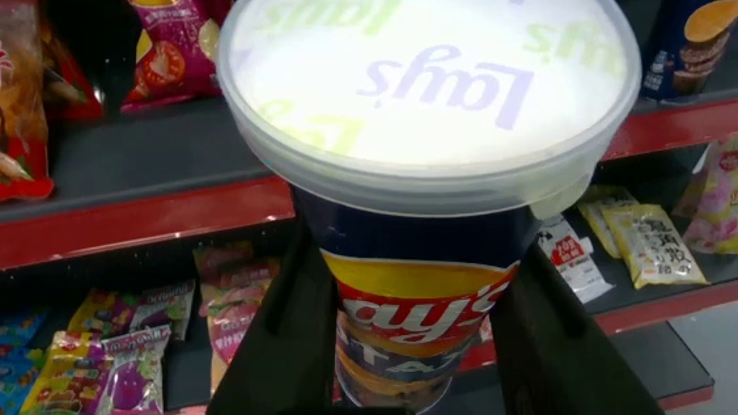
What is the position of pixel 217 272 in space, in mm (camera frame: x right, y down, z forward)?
(-290, 127, 815)

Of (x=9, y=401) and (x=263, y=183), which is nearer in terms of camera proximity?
(x=263, y=183)

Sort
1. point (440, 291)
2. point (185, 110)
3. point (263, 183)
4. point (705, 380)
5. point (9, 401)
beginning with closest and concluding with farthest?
point (440, 291), point (263, 183), point (185, 110), point (9, 401), point (705, 380)

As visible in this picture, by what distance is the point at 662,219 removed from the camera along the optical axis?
2.706ft

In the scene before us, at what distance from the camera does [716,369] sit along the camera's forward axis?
3.608 ft

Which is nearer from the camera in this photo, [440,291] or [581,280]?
[440,291]

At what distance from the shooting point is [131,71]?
1.795ft

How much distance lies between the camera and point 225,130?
0.440 metres

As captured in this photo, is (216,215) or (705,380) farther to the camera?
(705,380)

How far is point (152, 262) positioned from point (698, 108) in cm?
89.0

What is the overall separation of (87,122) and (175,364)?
16.16 inches

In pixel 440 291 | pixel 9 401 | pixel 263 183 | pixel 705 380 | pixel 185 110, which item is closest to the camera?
pixel 440 291

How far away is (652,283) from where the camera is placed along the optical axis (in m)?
0.743

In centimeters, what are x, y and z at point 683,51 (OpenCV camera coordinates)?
(30.0, -14.8, 39.8)

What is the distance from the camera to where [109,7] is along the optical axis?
54.0 centimetres

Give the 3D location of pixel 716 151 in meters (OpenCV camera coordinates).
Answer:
(0.607, -0.098, 0.723)

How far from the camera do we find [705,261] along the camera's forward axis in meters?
0.783

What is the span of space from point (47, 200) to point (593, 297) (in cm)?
78.3

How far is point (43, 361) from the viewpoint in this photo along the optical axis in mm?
729

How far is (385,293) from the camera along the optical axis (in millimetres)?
79

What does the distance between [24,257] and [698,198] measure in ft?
3.246

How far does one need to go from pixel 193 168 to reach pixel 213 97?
0.154 metres

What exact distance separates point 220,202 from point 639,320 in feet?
2.443
